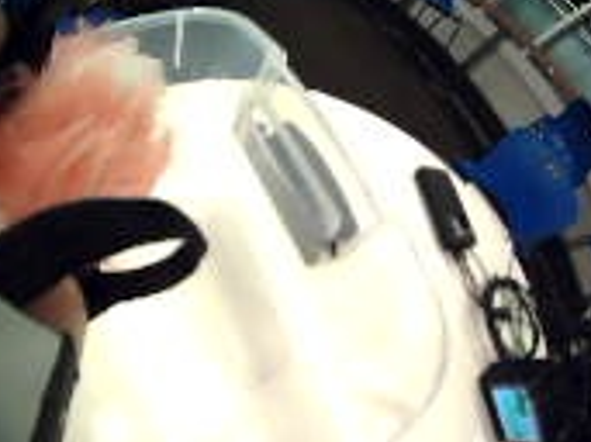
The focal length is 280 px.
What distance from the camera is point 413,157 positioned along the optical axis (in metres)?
0.462

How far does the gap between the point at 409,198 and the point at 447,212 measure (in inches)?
2.39

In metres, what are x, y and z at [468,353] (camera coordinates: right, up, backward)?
(0.249, -0.180, -0.322)

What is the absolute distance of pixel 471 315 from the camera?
0.352m

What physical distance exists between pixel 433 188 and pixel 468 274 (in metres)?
0.145

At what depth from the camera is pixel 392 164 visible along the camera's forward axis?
1.427ft

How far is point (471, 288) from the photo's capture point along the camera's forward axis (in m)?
0.372

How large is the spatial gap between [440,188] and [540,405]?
348 millimetres

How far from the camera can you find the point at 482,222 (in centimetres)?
47.0

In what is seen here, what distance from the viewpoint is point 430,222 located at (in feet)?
1.307

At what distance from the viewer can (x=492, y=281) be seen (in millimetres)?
382

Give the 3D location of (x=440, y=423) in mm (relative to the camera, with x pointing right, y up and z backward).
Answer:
(188, -252, -264)

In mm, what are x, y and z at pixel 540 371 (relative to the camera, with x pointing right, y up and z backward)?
(323, -178, -236)

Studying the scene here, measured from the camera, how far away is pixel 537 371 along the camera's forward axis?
24.0cm

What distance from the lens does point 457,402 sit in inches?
11.14
